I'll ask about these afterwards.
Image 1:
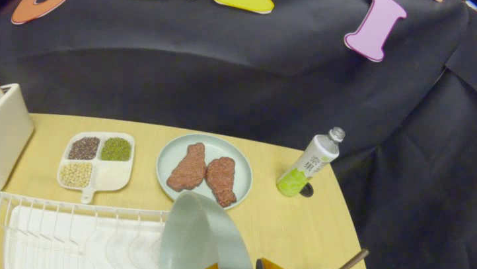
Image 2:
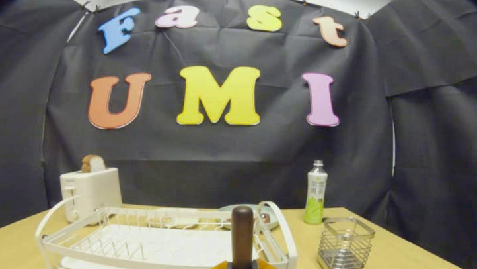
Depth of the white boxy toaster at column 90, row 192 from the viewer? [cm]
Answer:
45.7
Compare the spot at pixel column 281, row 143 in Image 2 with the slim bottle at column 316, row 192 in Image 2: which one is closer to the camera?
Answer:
slim bottle at column 316, row 192 in Image 2
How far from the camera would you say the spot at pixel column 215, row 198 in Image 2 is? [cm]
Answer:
84.3
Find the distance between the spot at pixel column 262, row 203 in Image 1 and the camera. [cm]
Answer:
45.4
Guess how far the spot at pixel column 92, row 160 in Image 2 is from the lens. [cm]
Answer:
55.5
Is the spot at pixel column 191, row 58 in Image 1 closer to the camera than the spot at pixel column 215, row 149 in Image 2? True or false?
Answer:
True.
